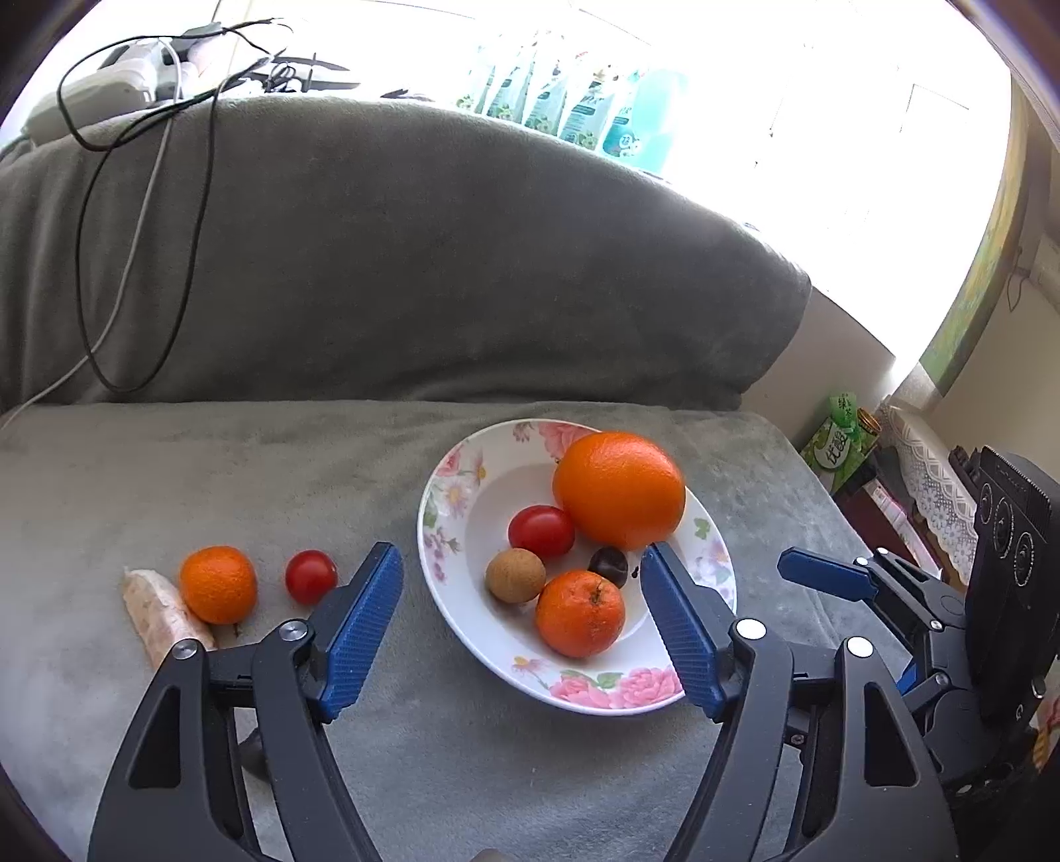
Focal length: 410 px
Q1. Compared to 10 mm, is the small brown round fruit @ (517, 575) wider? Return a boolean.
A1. True

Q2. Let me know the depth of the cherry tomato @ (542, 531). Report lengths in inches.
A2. 7.8

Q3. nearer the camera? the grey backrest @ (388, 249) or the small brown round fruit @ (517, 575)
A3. small brown round fruit

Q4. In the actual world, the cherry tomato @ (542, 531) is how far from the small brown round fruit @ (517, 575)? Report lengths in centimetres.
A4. 2.9

